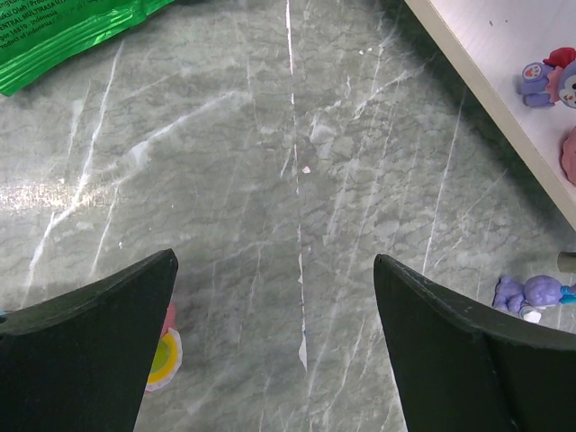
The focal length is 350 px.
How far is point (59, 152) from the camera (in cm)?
20.9
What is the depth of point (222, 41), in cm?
25.5
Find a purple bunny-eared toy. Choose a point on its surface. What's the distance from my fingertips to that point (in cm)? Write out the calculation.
Where the fingertips would meet: at (272, 260), depth ≈ 14.9 cm
Purple bunny-eared toy: at (549, 81), depth ≈ 26.4 cm
Ahead = object depth - fingertip depth = 26.4 - 14.9 = 11.5 cm
Right of the fingertips ≈ 20.5 cm
Down from the fingertips ≈ -12.1 cm
Straight-line distance = sqrt(ahead^2 + right^2 + down^2) = sqrt(11.5^2 + 20.5^2 + (-12.1)^2) = 26.4 cm
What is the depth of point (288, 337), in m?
0.263
